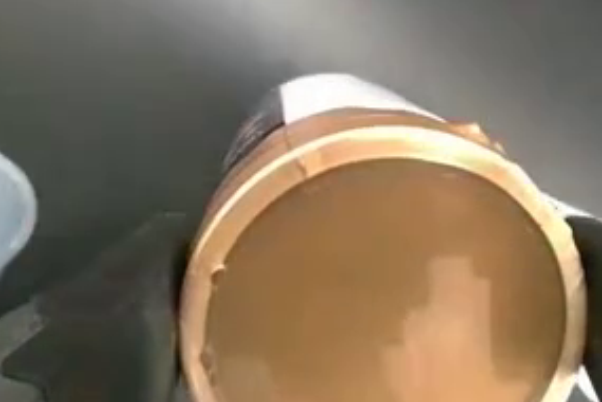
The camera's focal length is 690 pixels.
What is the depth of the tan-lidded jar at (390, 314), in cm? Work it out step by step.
Physical span ≈ 5.5 cm
Edges: (198, 240), (570, 385)
Span in the image = √((570 − 198)² + (385 − 240)²) = 399 px
Depth = focal length × physical span / span in the image = 690 × 5.5 / 399 = 9.5 cm
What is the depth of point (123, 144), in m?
0.284
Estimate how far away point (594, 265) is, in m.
0.094
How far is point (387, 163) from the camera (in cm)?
8.9
